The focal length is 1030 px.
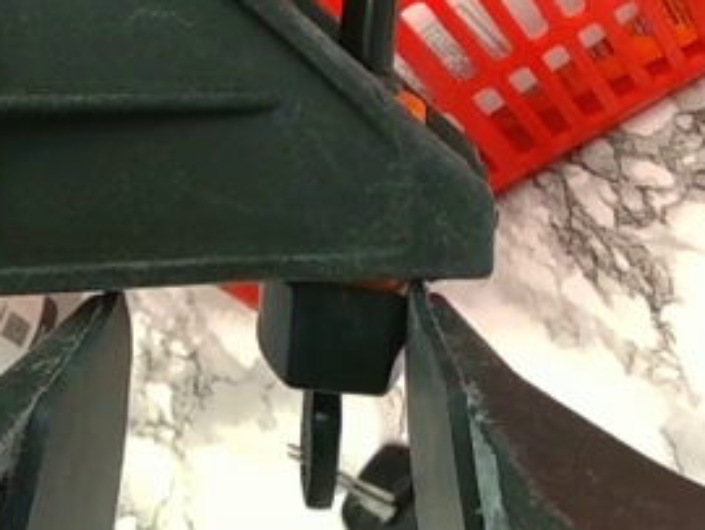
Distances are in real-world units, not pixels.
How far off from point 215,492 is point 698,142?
0.24 meters

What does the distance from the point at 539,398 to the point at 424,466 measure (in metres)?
0.03

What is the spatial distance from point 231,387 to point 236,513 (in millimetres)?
63

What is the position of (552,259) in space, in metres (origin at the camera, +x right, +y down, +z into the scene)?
(0.076, -0.002, 0.395)

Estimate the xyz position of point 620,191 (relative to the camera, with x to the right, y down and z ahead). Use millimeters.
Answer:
(102, -28, 395)

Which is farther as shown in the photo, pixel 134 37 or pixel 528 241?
pixel 528 241

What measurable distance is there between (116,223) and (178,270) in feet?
0.04

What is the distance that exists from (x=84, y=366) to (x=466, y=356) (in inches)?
1.71

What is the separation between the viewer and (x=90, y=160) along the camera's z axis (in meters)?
0.14

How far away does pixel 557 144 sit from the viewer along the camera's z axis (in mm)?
405

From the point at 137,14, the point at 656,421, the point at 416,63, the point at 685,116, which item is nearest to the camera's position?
the point at 137,14

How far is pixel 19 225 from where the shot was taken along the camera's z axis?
0.448 feet

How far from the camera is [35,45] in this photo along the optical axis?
0.13m

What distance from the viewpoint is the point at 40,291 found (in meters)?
0.13

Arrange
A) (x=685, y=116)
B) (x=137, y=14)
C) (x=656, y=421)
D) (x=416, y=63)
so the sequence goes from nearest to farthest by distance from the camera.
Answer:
(x=137, y=14), (x=656, y=421), (x=416, y=63), (x=685, y=116)

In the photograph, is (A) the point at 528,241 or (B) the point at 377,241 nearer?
(B) the point at 377,241

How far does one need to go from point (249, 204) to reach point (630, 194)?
282mm

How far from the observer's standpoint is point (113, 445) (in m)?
0.13

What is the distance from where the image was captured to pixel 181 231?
137 millimetres

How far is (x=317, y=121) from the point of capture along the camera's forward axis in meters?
0.13

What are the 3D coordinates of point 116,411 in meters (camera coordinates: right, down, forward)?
(-0.031, 0.019, 0.135)

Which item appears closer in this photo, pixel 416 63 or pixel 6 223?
pixel 6 223

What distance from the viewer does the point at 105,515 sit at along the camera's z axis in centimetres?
12.7
